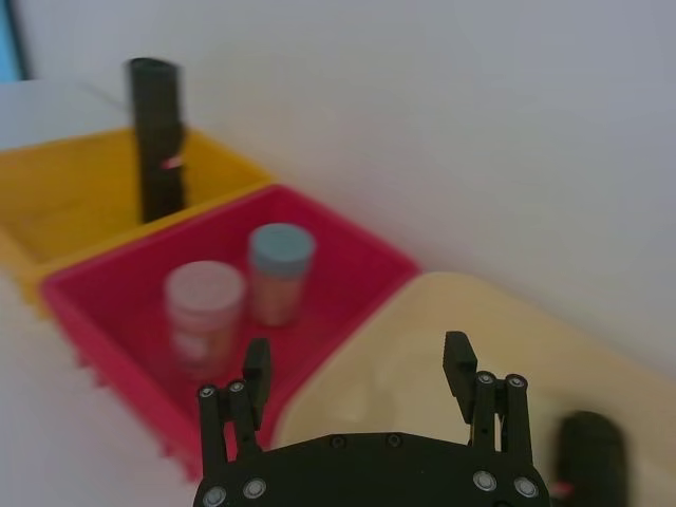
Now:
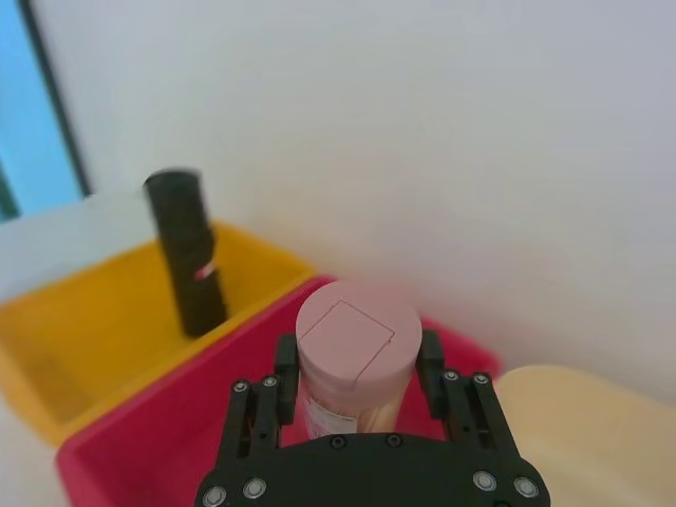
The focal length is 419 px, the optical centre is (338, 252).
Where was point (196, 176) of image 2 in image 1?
[176, 68]
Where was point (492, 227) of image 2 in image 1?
[431, 161]
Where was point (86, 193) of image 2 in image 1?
[24, 78]
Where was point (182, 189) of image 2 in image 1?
[163, 76]
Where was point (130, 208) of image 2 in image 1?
[80, 100]
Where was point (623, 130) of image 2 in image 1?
[543, 93]
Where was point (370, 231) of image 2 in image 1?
[325, 154]
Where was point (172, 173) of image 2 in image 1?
[152, 60]
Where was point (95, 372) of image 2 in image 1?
[52, 242]
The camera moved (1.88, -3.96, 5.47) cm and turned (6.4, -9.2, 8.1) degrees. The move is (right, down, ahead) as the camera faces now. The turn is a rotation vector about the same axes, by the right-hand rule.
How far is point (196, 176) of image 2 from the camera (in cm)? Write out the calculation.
Same point in image 1: (176, 68)
Lens distortion: small
With the camera's turn undone = (176, 68) rotated by (-6.4, 9.2, -8.1) degrees = (235, 147)
Shift in x = 235 - 196 = 39 px
Pixels from centre = 235 - 338 = -103 px
Depth = (focal length · move right - pixels from centre · move ahead) / shift = (419 · 1.88 - (-103) · 5.47) / 39 = (787.72 - (-563.41)) / 39 = 1351.13 / 39 = 34.6 cm
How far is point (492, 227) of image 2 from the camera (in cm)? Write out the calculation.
Same point in image 1: (431, 161)
Lens distortion: small
With the camera's turn undone = (431, 161) rotated by (-6.4, 9.2, -8.1) degrees = (491, 189)
Shift in y = 189 - 227 = -38 px
Pixels from centre = 189 - 252 = -63 px
Depth = (focal length · move down - pixels from centre · move ahead) / shift = (419 · (-3.96) - (-63) · 5.47) / (-38) = (-1659.24 - (-344.61)) / (-38) = -1314.63 / (-38) = 34.6 cm
